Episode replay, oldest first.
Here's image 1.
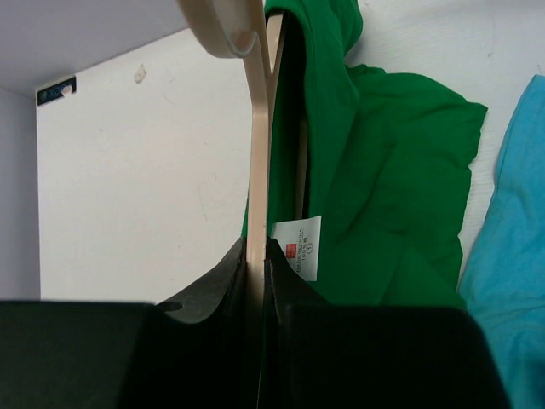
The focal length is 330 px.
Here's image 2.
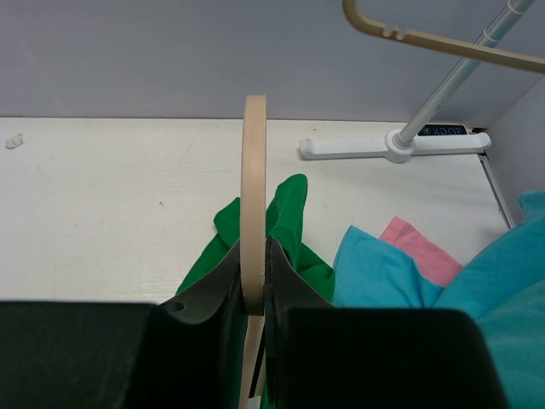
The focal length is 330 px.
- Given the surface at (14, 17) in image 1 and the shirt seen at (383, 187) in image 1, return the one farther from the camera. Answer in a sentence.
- The surface at (14, 17) in image 1 is the more distant one.
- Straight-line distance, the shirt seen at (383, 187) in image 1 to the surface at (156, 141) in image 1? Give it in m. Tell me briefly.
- Close to 0.368 m.
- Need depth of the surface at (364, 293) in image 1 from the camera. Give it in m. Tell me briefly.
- About 0.379 m from the camera.
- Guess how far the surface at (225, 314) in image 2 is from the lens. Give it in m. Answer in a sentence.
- That's 0.070 m.
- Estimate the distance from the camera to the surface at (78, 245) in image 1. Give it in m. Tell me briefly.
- 0.594 m from the camera.
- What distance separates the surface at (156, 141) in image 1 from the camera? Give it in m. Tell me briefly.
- Roughly 0.549 m.
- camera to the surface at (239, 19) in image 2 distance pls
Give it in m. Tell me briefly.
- Approximately 0.442 m.
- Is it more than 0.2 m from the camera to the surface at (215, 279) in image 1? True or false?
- false
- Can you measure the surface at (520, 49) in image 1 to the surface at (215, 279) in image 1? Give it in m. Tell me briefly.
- Straight line: 0.449 m.
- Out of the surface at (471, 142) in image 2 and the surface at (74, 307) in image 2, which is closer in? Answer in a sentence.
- That would be the surface at (74, 307) in image 2.
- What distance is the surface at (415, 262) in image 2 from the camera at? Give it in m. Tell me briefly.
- Close to 0.500 m.
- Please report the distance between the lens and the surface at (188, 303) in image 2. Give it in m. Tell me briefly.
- 0.077 m from the camera.
